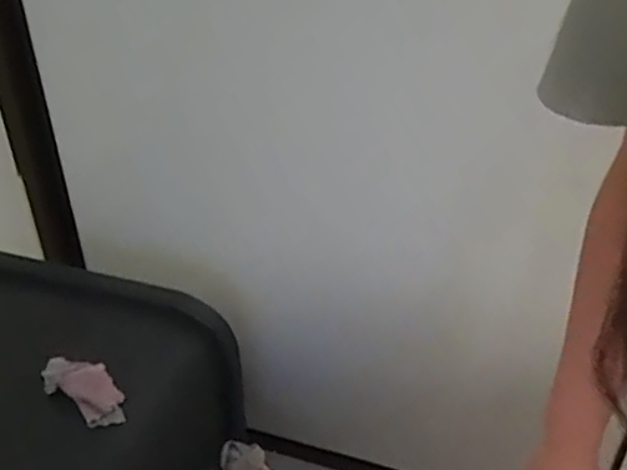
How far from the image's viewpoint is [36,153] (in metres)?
1.310

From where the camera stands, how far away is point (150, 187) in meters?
1.595

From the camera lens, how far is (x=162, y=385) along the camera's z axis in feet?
3.317

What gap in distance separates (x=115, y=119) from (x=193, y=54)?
0.638 feet

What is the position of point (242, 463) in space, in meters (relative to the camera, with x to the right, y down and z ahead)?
(-0.108, 0.344, 1.077)

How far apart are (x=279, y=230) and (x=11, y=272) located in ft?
2.877

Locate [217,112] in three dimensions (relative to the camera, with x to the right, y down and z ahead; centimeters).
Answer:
(-21.1, -26.7, 158.4)

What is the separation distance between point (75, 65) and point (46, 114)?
0.373 ft

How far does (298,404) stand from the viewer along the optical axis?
130.8cm

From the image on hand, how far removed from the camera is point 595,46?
32.1 cm

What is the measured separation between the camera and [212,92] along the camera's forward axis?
1534mm

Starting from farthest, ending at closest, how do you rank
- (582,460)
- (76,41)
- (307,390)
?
(307,390) → (76,41) → (582,460)

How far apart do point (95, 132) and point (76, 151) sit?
0.053 m

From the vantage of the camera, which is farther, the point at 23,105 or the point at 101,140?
the point at 101,140

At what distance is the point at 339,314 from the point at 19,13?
0.711 meters

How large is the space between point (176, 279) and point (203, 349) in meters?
0.739

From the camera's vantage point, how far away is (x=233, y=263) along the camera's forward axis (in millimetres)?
1827

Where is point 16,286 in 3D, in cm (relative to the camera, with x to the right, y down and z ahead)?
(-44.3, 7.6, 105.7)

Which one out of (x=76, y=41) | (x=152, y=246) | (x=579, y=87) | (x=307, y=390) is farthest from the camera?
(x=152, y=246)

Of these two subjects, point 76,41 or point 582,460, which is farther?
point 76,41

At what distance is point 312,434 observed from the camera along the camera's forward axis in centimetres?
128.5

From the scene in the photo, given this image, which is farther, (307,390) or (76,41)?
(307,390)

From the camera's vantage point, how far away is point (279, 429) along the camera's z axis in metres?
1.299
